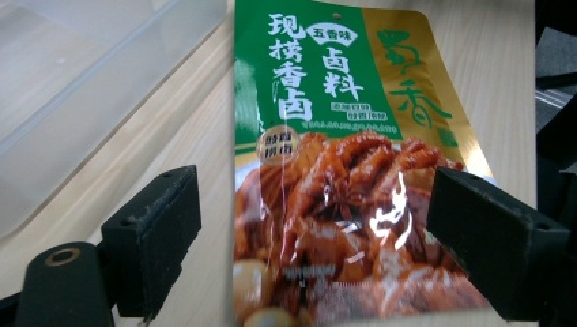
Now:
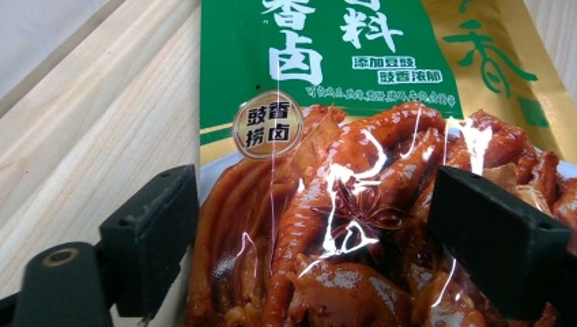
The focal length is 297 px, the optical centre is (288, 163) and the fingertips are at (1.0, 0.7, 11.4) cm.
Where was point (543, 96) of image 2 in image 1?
[455, 127]
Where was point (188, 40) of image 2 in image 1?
[225, 90]
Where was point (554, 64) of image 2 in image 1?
[464, 108]
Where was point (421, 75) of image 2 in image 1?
[374, 115]
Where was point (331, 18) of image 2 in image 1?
[317, 79]
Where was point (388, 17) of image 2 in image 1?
[354, 77]
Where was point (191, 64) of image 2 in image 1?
[227, 106]
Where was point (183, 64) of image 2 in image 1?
[222, 106]
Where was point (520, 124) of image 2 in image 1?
[438, 145]
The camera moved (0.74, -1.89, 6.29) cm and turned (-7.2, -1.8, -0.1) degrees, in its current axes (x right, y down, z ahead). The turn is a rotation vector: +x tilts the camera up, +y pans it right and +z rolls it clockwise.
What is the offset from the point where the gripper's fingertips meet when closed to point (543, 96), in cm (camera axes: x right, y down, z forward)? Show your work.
In image 1: (455, 127)
Lens distortion: small
With the camera's turn undone = (455, 127) rotated by (7.2, 1.8, 0.1) degrees = (472, 88)
Disparity in x = 472 - 543 = -71 px
Pixels from centre = 472 - 288 = 184 px
Depth = (focal length × move right - pixels from centre × move ahead) / disparity = (297 × 0.74 - 184 × 6.29) / (-71) = (219.78 - 1157.36) / (-71) = -937.58 / (-71) = 13.2 cm
Right of the camera ≈ 11.5 cm
Down from the camera ≈ -3.0 cm
Offset = (right, down, depth) - fingertips = (11.5, -3.0, 13.2) - (1.0, 0.7, 11.4) = (10.5, -3.7, 1.8) cm
Would closing now pinch that exact spot? no
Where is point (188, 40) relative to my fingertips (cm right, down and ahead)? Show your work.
In image 1: (225, 90)
Lens distortion: small
With the camera's turn undone = (225, 90) rotated by (7.2, 1.8, 0.1) degrees = (233, 49)
Disparity in x = 233 - 188 = 45 px
Pixels from centre = 233 - 288 = -55 px
Depth = (focal length × move right - pixels from centre × move ahead) / disparity = (297 × 0.74 - (-55) × 6.29) / 45 = (219.78 - (-345.95)) / 45 = 565.73 / 45 = 12.6 cm
Right of the camera = (x - centre x) × depth / focal length = (188 - 288) × 12.6 / 297 = -4.2 cm
Down from the camera = (y - centre y) × depth / focal length = (40 - 163) × 12.6 / 297 = -5.2 cm
Offset = (right, down, depth) - fingertips = (-4.2, -5.2, 12.6) - (1.0, 0.7, 11.4) = (-5.2, -5.9, 1.2) cm
Would closing now pinch that exact spot? no
